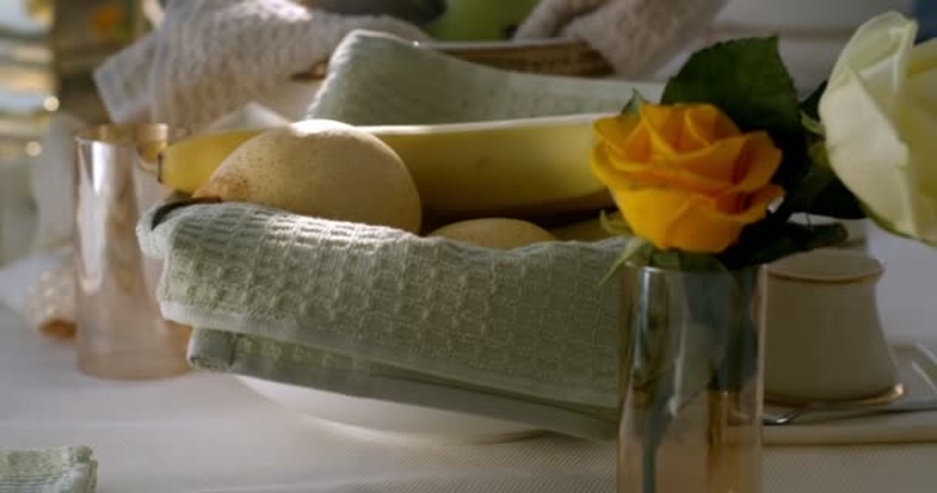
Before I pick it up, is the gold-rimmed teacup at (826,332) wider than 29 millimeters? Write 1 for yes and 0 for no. 1
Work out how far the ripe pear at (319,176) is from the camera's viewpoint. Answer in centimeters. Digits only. 73.3
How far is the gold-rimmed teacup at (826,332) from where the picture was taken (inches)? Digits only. 28.7
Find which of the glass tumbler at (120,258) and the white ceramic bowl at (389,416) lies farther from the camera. glass tumbler
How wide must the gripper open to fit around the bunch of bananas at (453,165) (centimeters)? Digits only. 4.2
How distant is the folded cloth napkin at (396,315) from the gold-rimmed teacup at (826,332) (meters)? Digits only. 0.184
